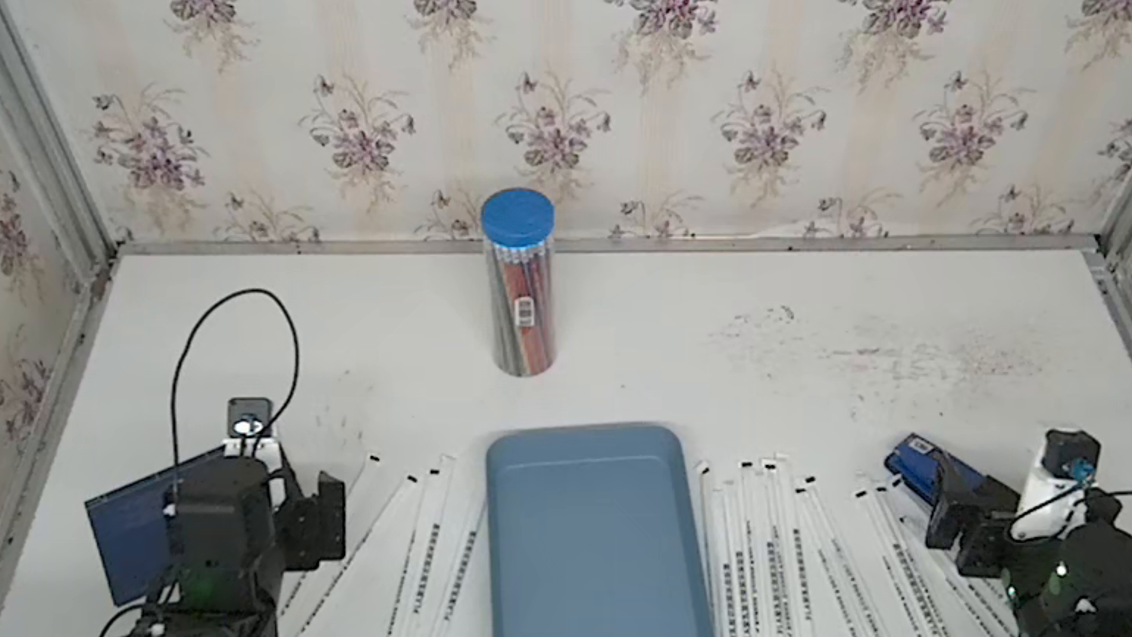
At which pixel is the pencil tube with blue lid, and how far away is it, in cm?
(519, 224), 97.8 cm
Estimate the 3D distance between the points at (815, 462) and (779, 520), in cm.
7.7
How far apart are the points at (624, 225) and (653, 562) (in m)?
0.447
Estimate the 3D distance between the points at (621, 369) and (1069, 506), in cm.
46.6
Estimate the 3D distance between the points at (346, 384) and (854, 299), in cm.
56.9
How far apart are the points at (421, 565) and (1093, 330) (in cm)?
76.6
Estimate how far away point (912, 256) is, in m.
1.255
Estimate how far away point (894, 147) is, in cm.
118.9
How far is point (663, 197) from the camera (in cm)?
123.7
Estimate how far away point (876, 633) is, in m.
0.934
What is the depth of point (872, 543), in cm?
98.4
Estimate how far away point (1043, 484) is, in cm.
79.1
